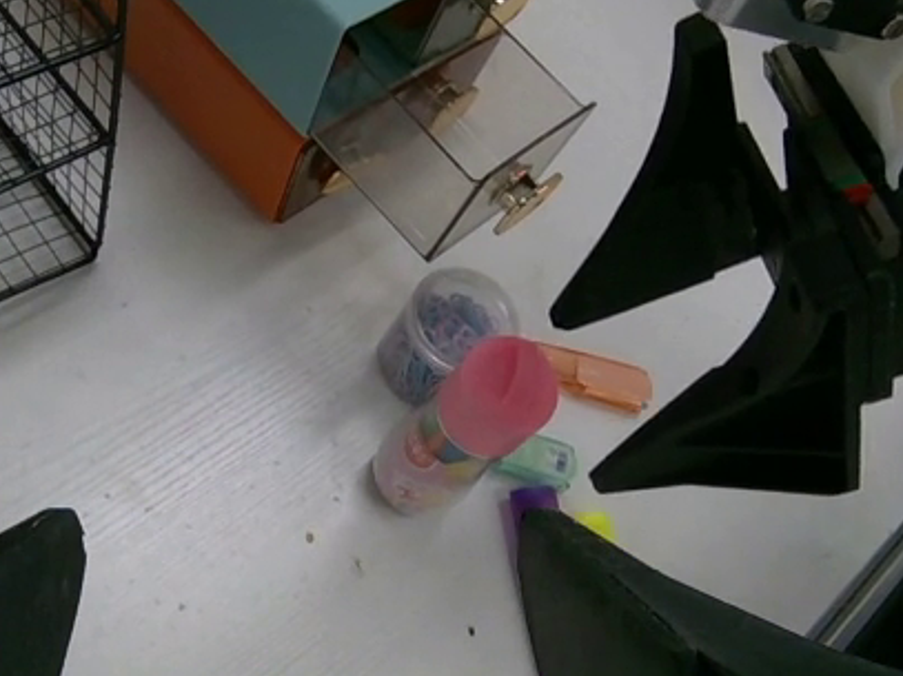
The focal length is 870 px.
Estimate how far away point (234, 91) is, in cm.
43.3
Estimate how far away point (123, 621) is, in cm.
38.9
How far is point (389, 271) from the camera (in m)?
0.497
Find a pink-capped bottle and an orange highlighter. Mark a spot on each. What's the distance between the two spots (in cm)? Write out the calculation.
Pink-capped bottle: pixel (495, 402), depth: about 33.2 cm
Orange highlighter: pixel (615, 384), depth: about 49.6 cm
Gap in the image plane: about 10.2 cm
Depth gap = 49.6 - 33.2 = 16.4 cm
Distance = sqrt(gap in the image plane^2 + depth gap^2) = sqrt(10.2^2 + 16.4^2) = 19.3 cm
